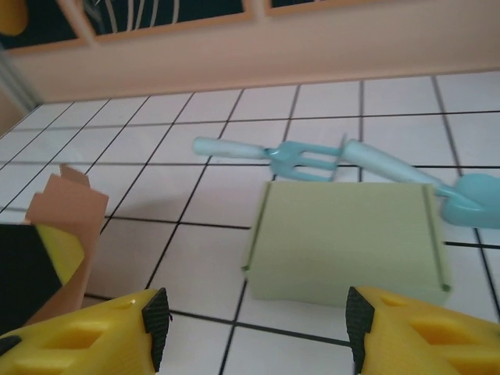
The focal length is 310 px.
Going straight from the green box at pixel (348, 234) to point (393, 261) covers 4cm.
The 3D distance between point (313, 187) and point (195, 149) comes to 20cm.
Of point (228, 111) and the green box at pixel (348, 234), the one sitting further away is point (228, 111).
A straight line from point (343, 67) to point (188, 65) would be 28cm long.
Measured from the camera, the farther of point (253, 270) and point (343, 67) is point (343, 67).
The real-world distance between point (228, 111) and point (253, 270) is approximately 33cm.
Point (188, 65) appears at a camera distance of 58cm.
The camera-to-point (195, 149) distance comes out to 43cm.
